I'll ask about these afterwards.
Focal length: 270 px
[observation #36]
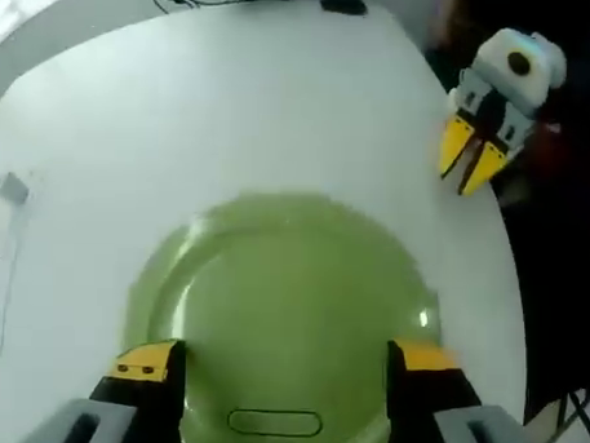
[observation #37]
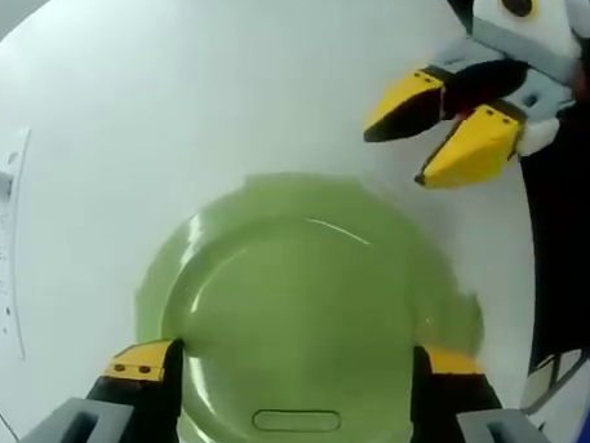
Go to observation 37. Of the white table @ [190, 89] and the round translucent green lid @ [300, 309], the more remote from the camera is the white table.
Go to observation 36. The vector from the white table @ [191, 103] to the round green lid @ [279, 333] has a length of 29.3 cm.
